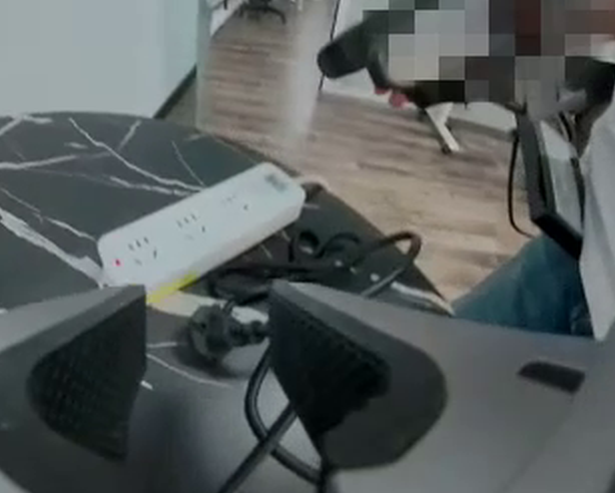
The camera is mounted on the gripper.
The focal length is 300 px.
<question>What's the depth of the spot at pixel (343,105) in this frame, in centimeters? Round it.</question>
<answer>191 centimeters</answer>
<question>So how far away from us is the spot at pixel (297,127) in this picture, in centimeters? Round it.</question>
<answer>164 centimeters</answer>
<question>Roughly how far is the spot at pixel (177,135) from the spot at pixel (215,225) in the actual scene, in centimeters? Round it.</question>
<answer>17 centimeters</answer>
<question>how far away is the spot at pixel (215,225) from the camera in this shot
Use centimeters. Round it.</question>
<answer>22 centimeters</answer>
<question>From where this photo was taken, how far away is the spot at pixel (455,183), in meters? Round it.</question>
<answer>1.68 meters</answer>
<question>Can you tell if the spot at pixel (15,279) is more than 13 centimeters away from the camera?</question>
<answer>Yes</answer>
